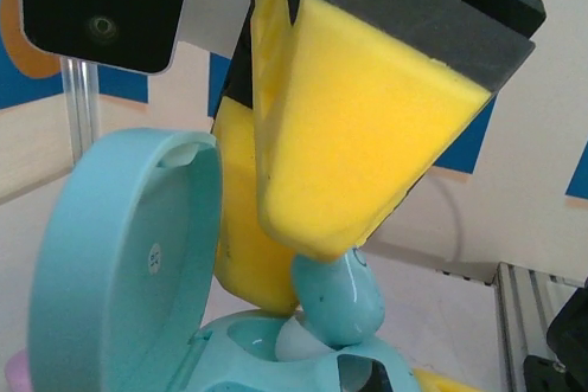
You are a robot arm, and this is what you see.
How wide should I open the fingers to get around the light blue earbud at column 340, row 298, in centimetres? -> 1.3
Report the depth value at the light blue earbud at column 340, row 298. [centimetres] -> 7.8
